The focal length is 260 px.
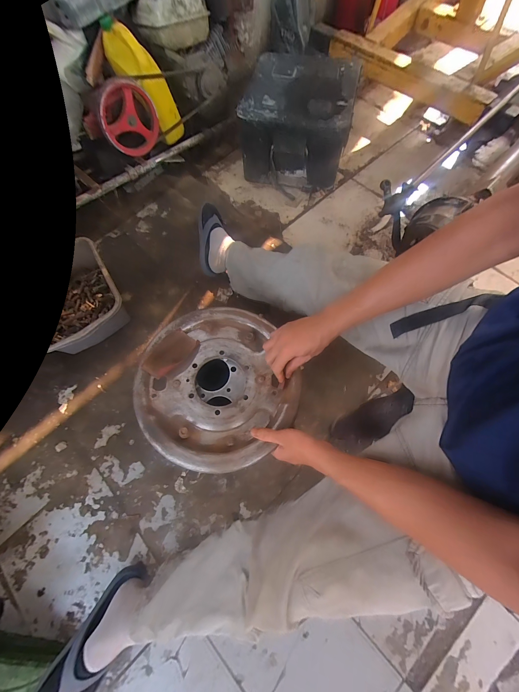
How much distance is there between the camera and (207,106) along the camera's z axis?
0.914 m

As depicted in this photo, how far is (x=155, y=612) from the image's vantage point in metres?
0.470

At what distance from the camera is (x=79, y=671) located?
0.483 metres

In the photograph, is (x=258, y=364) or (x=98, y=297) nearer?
(x=258, y=364)

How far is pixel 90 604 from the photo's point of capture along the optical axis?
0.598 metres

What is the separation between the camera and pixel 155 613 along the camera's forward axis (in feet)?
1.541

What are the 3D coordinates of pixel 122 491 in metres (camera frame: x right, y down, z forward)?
(-0.353, 0.376, 0.680)

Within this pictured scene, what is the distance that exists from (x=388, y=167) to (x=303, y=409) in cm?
103.8

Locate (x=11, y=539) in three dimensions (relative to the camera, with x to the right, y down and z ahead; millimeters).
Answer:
(-610, 476, 648)

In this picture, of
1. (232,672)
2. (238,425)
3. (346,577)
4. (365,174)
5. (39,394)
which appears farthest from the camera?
(365,174)

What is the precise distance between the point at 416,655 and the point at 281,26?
196.8 cm

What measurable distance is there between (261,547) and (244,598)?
0.072 meters

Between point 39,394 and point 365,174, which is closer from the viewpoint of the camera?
point 39,394

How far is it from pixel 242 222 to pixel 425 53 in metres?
1.264

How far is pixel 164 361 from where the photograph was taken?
0.492 metres

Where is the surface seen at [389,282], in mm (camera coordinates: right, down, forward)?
(174, -85, 353)

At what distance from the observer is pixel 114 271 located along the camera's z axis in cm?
89.4

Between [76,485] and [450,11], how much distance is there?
2.067 m

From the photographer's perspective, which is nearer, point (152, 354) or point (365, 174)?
point (152, 354)

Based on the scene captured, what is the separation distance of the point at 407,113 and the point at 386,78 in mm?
185

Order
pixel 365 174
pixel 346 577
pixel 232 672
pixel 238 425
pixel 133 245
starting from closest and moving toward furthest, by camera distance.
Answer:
pixel 346 577 < pixel 238 425 < pixel 232 672 < pixel 133 245 < pixel 365 174

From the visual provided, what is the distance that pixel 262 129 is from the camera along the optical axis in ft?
2.779

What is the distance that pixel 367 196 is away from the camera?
3.304 feet
